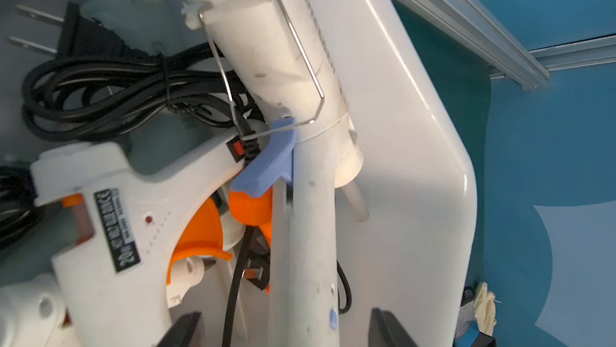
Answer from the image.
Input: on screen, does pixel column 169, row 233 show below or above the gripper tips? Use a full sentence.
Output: Pixel column 169, row 233 appears above the gripper tips in the picture.
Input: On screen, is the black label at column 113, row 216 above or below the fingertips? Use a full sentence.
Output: In the 2D image, the black label at column 113, row 216 is above the fingertips.
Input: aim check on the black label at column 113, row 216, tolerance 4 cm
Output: No
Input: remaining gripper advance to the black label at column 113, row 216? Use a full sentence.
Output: To be level with the black label at column 113, row 216, the gripper must still advance 3 cm.
